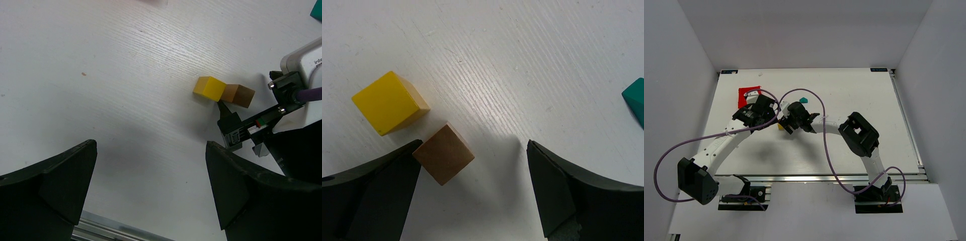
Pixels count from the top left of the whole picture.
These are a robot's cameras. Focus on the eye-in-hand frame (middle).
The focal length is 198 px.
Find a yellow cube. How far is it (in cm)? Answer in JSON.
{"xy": [390, 103], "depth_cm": 9.9}
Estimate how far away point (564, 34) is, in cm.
16.6
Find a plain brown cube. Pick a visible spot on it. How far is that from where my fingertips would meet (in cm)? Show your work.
Where the fingertips would meet: pixel (474, 145), depth ≈ 14.9 cm
Plain brown cube: pixel (445, 152), depth ≈ 10.4 cm
Forward = object depth − fingertip depth = 10.4 − 14.9 = -4.5 cm
Right of the fingertips ≈ -1.4 cm
Down from the fingertips ≈ -0.1 cm
Distance = √(forward² + right² + down²) = √((-4.5)² + (-1.4)² + (-0.1)²) = 4.7 cm
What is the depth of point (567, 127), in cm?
17.1
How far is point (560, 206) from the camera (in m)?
0.09
